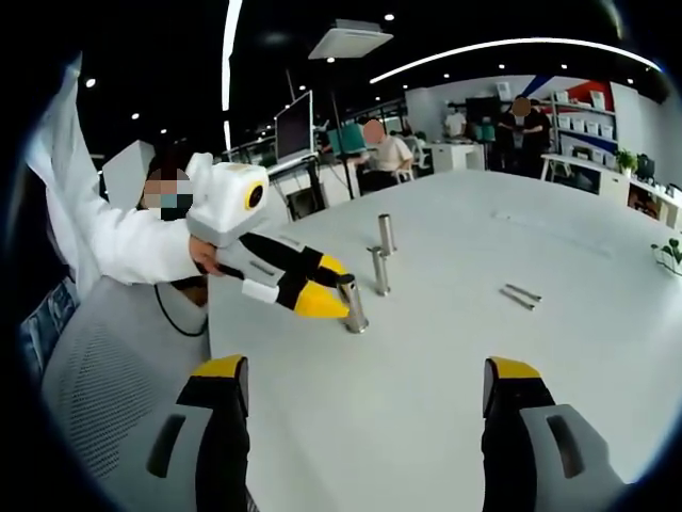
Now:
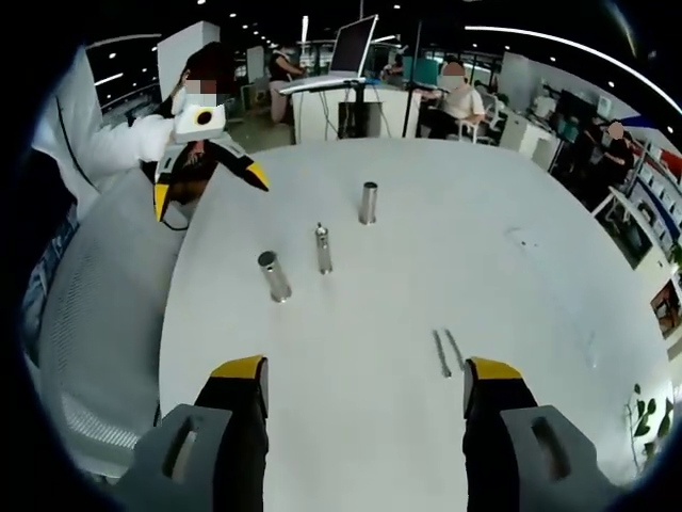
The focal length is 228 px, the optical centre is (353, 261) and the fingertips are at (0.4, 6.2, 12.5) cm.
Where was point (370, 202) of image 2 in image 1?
[388, 233]
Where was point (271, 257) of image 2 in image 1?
[350, 278]
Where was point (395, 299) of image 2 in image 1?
[454, 285]
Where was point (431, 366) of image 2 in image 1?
[515, 309]
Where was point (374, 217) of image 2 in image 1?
[394, 246]
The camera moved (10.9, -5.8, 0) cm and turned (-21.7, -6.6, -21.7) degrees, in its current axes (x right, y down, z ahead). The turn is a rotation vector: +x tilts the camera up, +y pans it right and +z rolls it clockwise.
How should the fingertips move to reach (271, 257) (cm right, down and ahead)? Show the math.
In image 1: (350, 278)
Lens distortion: small
Without the rotation = (350, 278) rotated by (21.7, 6.6, 21.7) degrees = (387, 194)
Shift in x = 387 − 271 = 116 px
Pixels from centre = 387 − 353 = 34 px
Depth = (focal length × move right − pixels from centre × move ahead) / shift = (228 × 10.9 − 34 × 0) / 116 = (2485.2 − 0) / 116 = 2485.2 / 116 = 21.4 cm
Right of the camera ≈ -8.2 cm
Down from the camera ≈ -0.4 cm
Offset = (right, down, depth) − fingertips = (-8.2, -0.4, 21.4) − (0.4, 6.2, 12.5) = (-8.6, -6.6, 8.9) cm
Between the fingers? no
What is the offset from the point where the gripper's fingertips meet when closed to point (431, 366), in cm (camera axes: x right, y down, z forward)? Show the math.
In image 1: (515, 309)
Lens distortion: too large to triangulate
Depth by eye ≈ 20.3 cm
Right of the camera ≈ 7.9 cm
Down from the camera ≈ 10.6 cm
Offset = (right, down, depth) − fingertips = (7.9, 10.6, 20.3) − (0.4, 6.2, 12.5) = (7.5, 4.4, 7.8) cm
Between the fingers? no
